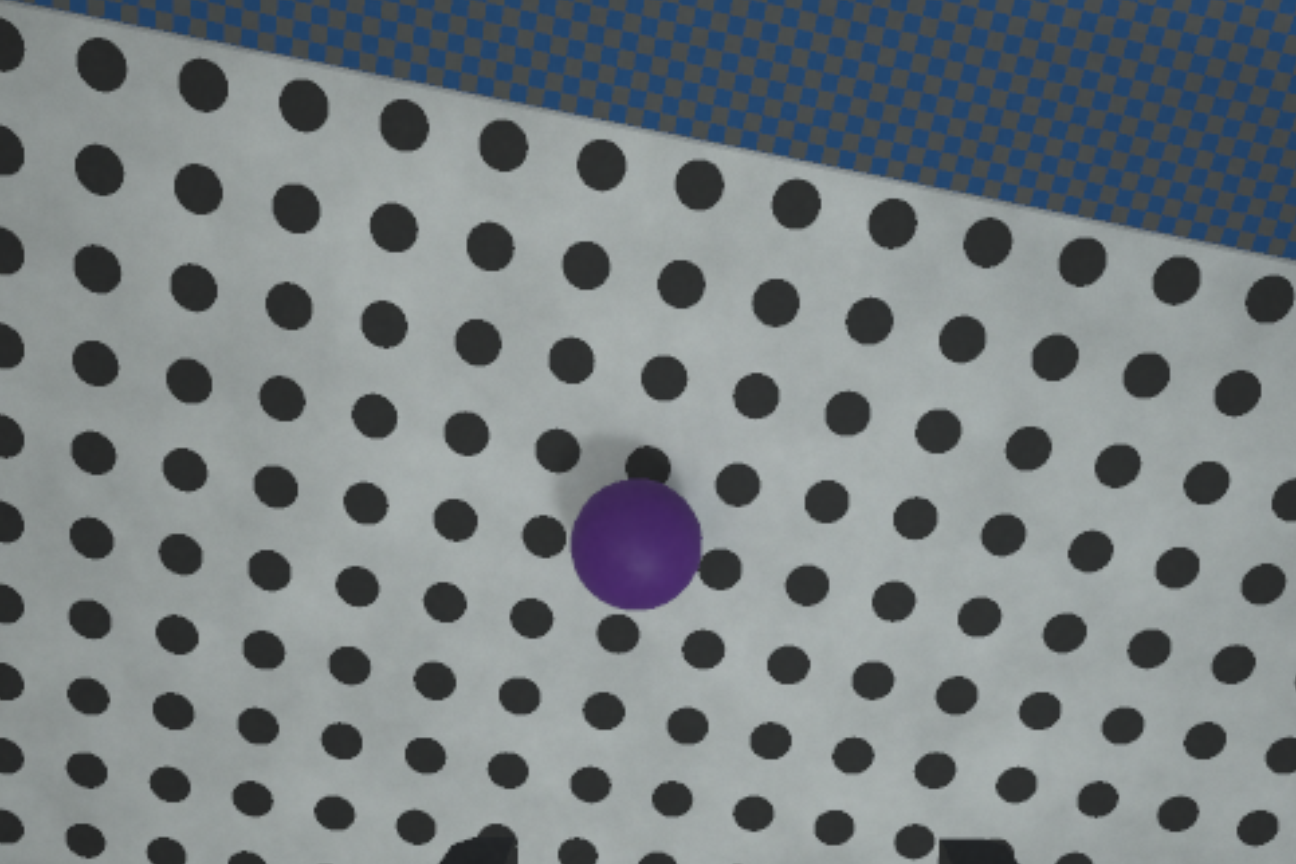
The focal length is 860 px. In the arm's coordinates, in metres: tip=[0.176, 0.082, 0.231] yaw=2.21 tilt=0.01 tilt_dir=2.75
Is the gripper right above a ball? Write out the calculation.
Ball: at (637, 546)
Spot straight below the gripper: (718, 388)
Offset right in the image ≈ -0.033 m
Offset up in the image ≈ -0.055 m
Image right, in the arm's axes = (cos(yaw), sin(yaw)) = (cos(2.21), sin(2.21)) = (-0.597, 0.803)
Image up, in the arm's axes = (-sin(yaw), cos(yaw)) = (-0.803, -0.597)
Move = offset right · image right + offset up · image up = -0.033 · (-0.597, 0.803) + (-0.055) · (-0.803, -0.597) = (0.064, 0.006) m
Goal = tip + move = (0.176, 0.082) + (0.064, 0.006) = (0.240, 0.088) m
Length of the move = √(0.064² + 0.006²) = 0.064 m
Lined up (within 0.02 m)? 0.064 ≥ 0.02, so no
